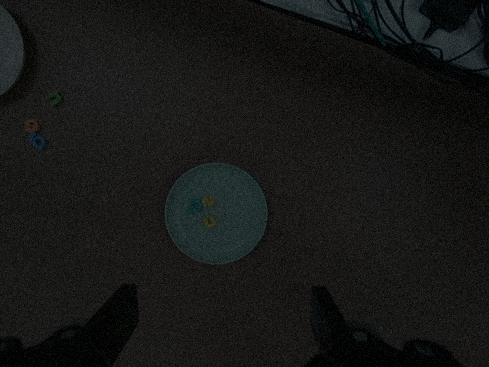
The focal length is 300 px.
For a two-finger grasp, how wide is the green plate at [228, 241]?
8 inches
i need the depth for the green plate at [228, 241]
23 inches
